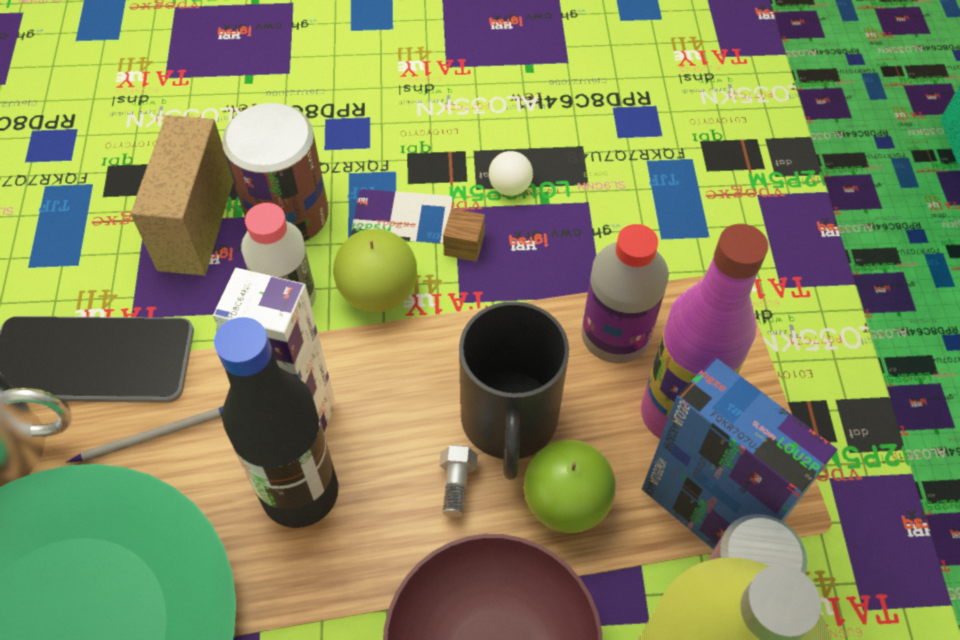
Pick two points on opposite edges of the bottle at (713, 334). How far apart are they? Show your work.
True span ≈ 5.8 cm
Endpoints: (667, 319), (750, 346)
Span in the image = sqrt((750 - 667)^2 + (346 - 319)^2) = 87 px
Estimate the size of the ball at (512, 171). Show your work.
True span ≈ 3.8 cm
Endpoints: (495, 188), (526, 158)
Span in the image = sqrt((526 - 495)^2 + (188 - 158)^2) = 43 px
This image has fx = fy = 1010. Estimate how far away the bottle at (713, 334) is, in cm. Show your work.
Distance from the camera = focal length * true span / span in the image = 1010 * 5.8 / 87 = 67.3 cm
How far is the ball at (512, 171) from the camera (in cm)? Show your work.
Distance from the camera = focal length * true span / span in the image = 1010 * 3.8 / 43 = 89.3 cm
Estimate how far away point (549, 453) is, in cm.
73.2
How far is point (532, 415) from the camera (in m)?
0.729
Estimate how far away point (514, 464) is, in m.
0.711
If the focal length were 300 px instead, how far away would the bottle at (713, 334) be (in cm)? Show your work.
Distance from the camera = focal length * true span / span in the image = 300 * 5.8 / 87 = 20.0 cm
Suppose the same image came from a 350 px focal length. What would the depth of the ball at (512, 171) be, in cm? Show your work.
Distance from the camera = focal length * true span / span in the image = 350 * 3.8 / 43 = 30.9 cm
